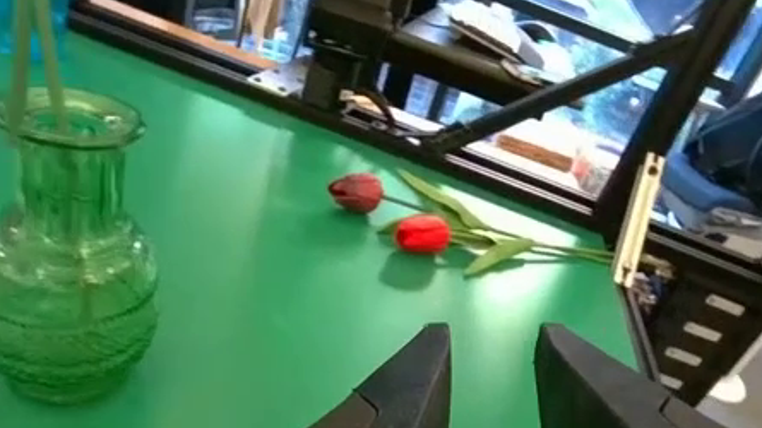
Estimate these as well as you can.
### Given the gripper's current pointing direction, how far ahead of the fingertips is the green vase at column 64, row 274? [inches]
4.3 inches

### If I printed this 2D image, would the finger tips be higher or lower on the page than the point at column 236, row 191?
lower

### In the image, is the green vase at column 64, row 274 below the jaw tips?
no

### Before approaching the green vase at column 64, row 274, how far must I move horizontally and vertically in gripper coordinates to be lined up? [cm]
16.0 centimetres to the left, then 2.7 centimetres down

